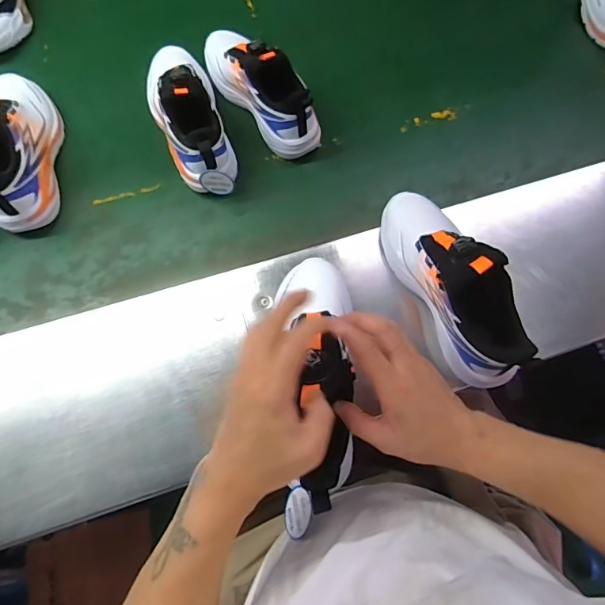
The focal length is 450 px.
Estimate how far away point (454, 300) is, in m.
0.462
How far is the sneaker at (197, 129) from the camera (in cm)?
64.0
